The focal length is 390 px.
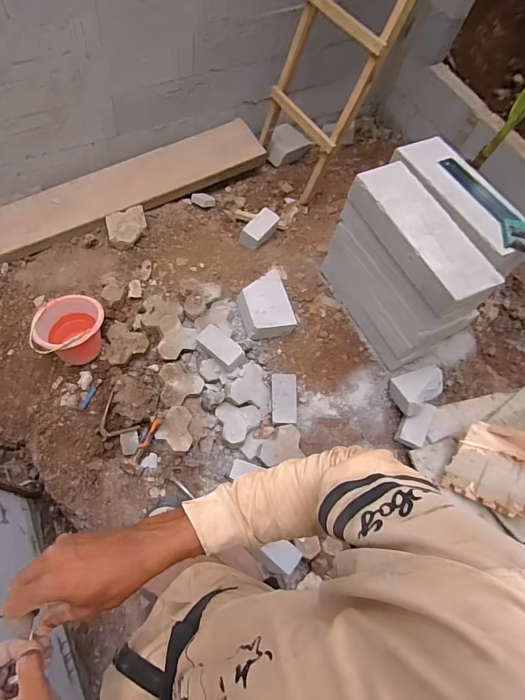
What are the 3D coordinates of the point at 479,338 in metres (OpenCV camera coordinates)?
(0.982, -0.018, 2.017)

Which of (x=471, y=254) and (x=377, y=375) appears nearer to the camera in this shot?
(x=471, y=254)

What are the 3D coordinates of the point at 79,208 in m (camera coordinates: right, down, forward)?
(-0.979, -0.718, 2.017)

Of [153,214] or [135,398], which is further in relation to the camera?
[153,214]

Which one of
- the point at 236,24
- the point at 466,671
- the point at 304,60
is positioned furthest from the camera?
the point at 304,60

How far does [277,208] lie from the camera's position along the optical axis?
2.232m

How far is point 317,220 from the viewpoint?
218.2 cm

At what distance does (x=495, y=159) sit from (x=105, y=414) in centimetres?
234.5

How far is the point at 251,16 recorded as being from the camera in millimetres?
2037

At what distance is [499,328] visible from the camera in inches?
84.88

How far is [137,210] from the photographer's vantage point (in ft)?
6.605

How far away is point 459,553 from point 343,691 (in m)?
0.090

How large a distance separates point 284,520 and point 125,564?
0.158 m

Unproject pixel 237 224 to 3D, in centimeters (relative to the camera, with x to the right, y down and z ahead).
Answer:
(-16.0, -61.7, 211.4)

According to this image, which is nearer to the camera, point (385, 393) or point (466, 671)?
point (466, 671)

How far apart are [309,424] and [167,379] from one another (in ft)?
2.025

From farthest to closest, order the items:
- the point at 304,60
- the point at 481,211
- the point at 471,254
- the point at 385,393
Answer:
the point at 304,60 → the point at 385,393 → the point at 481,211 → the point at 471,254

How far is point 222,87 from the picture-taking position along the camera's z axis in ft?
7.347

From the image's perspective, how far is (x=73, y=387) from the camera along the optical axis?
153.2 centimetres

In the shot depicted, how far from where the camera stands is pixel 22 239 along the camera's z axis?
1.920 metres

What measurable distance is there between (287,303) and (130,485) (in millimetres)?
998

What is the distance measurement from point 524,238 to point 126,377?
1462 mm

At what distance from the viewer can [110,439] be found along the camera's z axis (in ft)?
4.758
